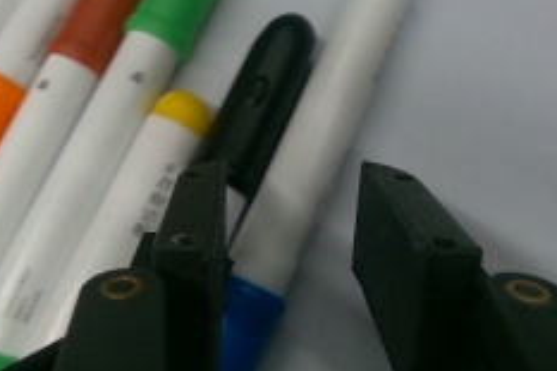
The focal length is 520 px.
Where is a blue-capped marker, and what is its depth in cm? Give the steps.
Position in the image: (321, 132)
Edge pixels: (259, 190), (314, 213)
Size in the image = sqrt((314 - 259)^2 + (213 - 190)^2) = 60 px
True size: about 1.3 cm
Distance = focal length * true size / size in the image = 520 * 1.3 / 60 = 11.3 cm
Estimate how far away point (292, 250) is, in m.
0.114
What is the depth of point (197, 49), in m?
0.144
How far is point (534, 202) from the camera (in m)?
0.121
